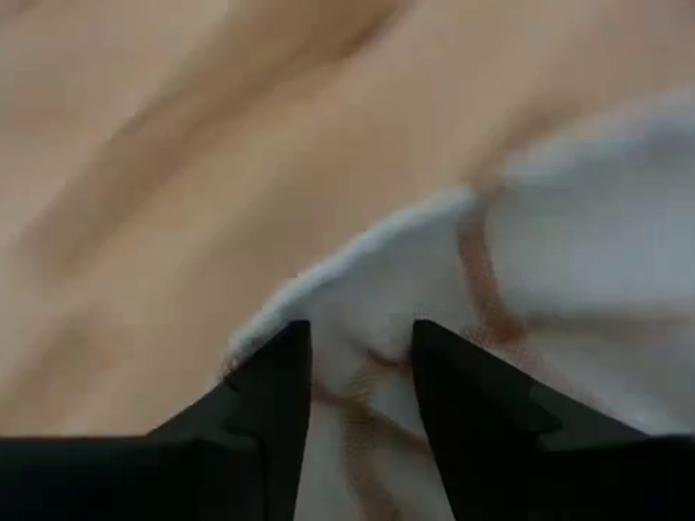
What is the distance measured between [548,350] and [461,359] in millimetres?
45

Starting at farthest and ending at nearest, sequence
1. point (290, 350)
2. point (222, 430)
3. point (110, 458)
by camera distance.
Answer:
point (290, 350), point (222, 430), point (110, 458)

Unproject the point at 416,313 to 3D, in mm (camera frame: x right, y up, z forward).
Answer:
(17, -13, 118)

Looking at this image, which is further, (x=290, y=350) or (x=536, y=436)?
(x=290, y=350)

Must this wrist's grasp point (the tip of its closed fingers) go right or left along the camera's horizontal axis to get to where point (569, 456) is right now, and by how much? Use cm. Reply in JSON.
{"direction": "right", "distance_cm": 2.0}

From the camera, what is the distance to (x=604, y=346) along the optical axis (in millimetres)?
117

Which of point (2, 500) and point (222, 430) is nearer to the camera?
point (2, 500)

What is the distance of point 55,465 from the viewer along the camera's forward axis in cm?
3.4

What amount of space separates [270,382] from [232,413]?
0.034ft

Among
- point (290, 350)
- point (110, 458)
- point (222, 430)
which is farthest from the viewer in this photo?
point (290, 350)

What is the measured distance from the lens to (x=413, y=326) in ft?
0.357

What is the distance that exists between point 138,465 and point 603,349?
11.4 centimetres

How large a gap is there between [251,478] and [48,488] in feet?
0.072

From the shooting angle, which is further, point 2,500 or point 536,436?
point 536,436

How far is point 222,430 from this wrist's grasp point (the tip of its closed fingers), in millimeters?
55

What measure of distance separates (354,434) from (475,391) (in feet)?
0.160

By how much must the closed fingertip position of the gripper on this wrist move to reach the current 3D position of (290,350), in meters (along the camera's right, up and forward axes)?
(-0.015, 0.003, -0.023)

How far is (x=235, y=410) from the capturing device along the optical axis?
0.064 metres

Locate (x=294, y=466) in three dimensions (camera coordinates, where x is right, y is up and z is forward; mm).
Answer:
(-9, -36, 81)

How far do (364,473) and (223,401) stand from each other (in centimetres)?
6.0

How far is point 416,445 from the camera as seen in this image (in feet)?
0.370

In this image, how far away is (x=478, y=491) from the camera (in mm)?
75

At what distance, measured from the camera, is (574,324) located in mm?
117

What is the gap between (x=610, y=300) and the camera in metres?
0.117

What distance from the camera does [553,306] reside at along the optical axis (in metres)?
0.118

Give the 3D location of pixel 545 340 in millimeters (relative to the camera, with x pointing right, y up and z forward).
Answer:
(49, -20, 118)
